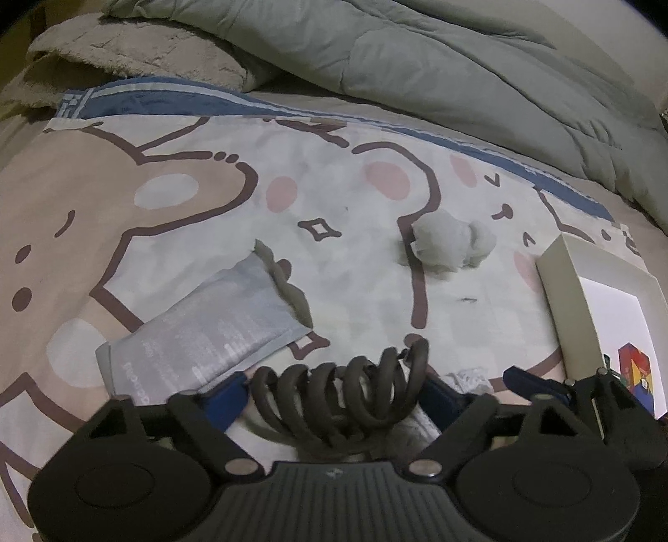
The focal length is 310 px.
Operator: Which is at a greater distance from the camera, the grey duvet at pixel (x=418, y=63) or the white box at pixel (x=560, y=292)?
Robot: grey duvet
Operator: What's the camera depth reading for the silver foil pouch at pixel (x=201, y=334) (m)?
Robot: 0.176
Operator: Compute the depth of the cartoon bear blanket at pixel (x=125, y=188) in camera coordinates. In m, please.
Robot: 0.237
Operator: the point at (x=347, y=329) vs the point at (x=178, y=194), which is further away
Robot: point at (x=178, y=194)
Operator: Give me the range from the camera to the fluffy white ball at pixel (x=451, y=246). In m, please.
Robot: 0.228
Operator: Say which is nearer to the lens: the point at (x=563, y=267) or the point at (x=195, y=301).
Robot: point at (x=195, y=301)
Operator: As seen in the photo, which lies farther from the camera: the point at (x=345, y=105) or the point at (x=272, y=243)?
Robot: point at (x=345, y=105)
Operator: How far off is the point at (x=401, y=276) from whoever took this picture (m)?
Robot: 0.243
